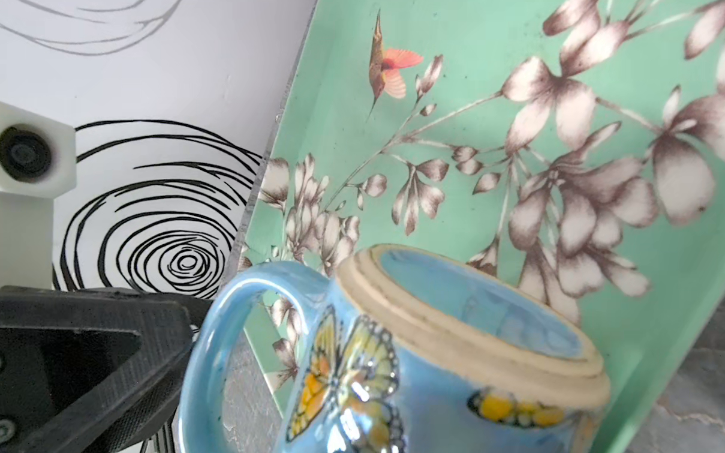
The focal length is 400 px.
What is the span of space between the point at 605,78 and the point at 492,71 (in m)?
0.056

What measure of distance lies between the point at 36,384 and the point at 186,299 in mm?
54

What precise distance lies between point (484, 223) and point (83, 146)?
0.402 m

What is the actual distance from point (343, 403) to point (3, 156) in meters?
0.182

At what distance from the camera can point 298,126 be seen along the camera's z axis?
345mm

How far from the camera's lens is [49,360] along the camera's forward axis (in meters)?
0.164

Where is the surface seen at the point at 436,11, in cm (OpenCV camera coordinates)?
(4.2, -10.8, 22.5)

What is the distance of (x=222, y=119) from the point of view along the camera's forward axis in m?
0.460

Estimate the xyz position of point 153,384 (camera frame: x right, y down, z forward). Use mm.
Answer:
(-74, 55, 159)

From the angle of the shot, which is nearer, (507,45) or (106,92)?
(507,45)

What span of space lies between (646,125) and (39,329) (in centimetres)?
22.0

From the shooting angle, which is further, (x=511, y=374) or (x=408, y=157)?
(x=408, y=157)

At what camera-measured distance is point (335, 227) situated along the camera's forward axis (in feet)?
0.902

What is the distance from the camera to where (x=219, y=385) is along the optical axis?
14.3cm

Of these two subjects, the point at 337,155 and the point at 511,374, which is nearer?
the point at 511,374

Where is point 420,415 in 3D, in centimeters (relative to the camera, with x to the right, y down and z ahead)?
(1.2, 3.7, 8.0)

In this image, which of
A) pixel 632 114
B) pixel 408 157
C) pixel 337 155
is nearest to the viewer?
pixel 632 114

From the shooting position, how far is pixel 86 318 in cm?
16.0

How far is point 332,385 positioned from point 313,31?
30.8 cm

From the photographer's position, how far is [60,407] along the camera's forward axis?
0.532ft

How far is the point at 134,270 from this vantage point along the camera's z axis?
1.631ft

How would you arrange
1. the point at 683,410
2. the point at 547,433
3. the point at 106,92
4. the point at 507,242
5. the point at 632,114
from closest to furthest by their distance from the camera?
the point at 547,433
the point at 683,410
the point at 632,114
the point at 507,242
the point at 106,92

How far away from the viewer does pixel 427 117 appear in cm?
21.5
